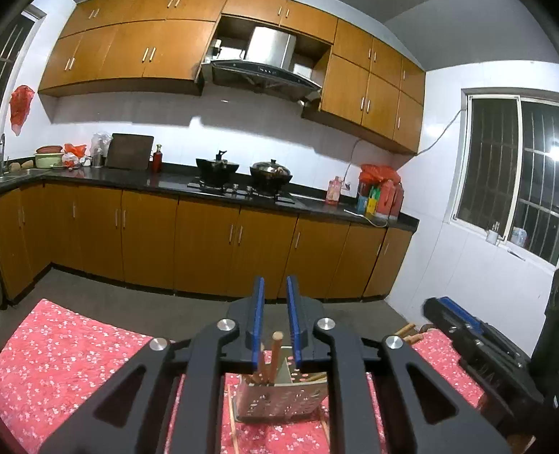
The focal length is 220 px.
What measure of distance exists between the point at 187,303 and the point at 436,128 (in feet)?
8.45

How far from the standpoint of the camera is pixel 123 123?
1.41 meters

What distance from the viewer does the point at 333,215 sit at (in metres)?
1.52

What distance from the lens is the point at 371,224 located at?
64.08 inches

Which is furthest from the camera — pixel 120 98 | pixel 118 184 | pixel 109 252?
pixel 120 98

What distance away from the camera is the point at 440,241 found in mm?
1499

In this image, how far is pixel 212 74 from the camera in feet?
4.30

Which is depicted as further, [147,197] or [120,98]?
[120,98]

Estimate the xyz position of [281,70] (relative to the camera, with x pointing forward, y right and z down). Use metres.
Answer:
(1.216, 0.017, -1.051)

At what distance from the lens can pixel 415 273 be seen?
1710 millimetres

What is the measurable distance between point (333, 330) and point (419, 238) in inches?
81.52

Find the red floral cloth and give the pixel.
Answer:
(67, 357)

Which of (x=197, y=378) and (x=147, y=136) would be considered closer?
(x=197, y=378)

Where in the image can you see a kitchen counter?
[168,182]

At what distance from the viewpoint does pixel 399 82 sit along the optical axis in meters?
1.52

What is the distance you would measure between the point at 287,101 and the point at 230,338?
2.02 m

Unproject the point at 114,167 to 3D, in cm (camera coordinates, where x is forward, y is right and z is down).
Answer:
(143.0, -137.6, -49.9)

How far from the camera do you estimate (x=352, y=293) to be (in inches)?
71.42

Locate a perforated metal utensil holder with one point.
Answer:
(282, 399)

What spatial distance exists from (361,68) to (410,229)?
4.880 feet
